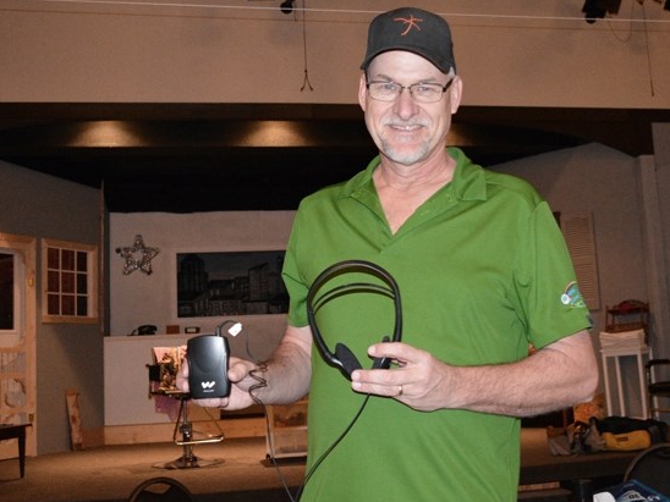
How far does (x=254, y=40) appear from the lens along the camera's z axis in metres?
8.94

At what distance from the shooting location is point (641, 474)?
10.8ft

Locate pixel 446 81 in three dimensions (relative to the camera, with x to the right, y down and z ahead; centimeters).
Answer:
(17, -25, 133)

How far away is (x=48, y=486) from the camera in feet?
22.3

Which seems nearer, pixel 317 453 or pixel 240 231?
pixel 317 453

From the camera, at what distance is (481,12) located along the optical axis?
944cm

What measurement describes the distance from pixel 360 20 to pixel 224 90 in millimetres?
1545

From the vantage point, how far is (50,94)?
28.3ft

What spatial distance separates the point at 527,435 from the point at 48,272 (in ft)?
17.9

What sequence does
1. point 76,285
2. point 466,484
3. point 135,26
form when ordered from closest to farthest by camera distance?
point 466,484 < point 135,26 < point 76,285

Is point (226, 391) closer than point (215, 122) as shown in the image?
Yes

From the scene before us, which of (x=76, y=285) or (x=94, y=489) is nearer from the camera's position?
(x=94, y=489)

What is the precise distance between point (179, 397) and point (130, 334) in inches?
136

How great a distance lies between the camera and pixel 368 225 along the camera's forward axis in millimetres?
1320

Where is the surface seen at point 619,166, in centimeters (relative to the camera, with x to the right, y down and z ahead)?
(311, -92, 977)

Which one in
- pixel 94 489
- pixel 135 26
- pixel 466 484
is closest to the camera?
pixel 466 484

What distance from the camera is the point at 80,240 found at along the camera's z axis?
10.9 meters

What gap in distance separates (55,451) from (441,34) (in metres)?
9.71

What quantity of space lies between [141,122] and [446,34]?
8.10 metres

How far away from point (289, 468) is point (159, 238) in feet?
19.4

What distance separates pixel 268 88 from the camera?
892 centimetres

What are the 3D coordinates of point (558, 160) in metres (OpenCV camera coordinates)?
(2.54, -1.03, 10.21)

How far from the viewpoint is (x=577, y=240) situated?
9.95 metres
